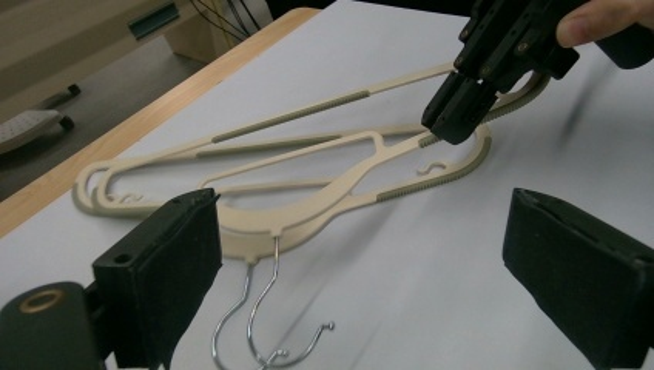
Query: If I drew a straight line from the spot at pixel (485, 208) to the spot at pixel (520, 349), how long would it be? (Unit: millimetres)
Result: 100 millimeters
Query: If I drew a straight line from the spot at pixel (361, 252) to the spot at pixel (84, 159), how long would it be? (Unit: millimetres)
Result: 369 millimeters
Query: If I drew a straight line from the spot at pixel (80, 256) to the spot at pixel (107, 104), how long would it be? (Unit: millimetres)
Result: 1675 millimeters
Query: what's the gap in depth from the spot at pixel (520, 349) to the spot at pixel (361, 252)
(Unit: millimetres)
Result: 56 millimeters
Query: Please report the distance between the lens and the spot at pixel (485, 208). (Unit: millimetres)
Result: 255 millimeters
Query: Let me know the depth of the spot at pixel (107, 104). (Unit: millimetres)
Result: 1639 millimeters
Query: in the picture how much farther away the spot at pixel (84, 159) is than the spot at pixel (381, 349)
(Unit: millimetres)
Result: 204 millimeters
